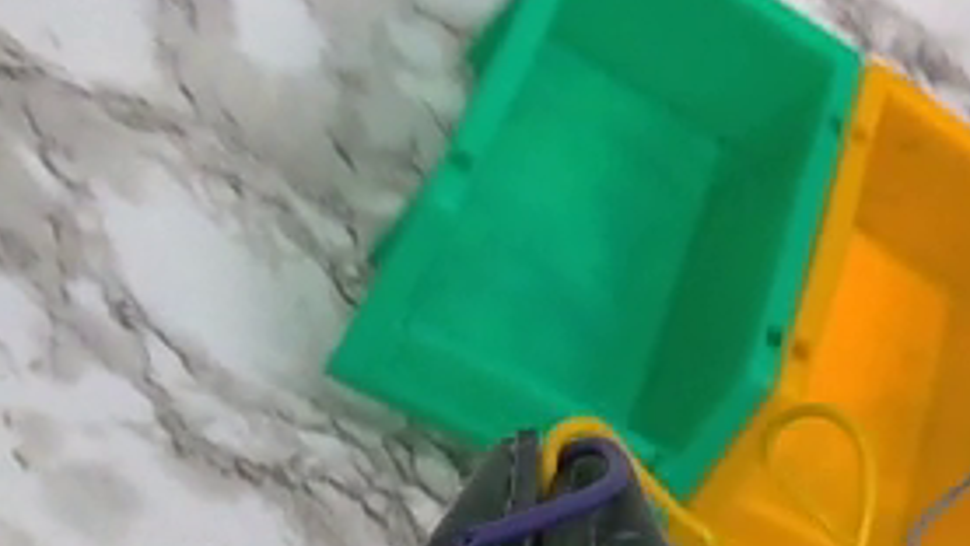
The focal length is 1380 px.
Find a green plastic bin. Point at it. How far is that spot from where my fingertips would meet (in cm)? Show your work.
Where the fingertips would meet: at (563, 480), depth ≈ 14.9 cm
Green plastic bin: at (600, 246), depth ≈ 50.1 cm
Ahead = object depth - fingertip depth = 50.1 - 14.9 = 35.2 cm
Right of the fingertips ≈ -0.2 cm
Down from the fingertips ≈ -4.1 cm
Total distance = √(ahead² + right² + down²) = √(35.2² + (-0.2)² + (-4.1)²) = 35.4 cm
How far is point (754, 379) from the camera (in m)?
0.420
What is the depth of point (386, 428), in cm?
44.3
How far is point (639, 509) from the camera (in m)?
0.121
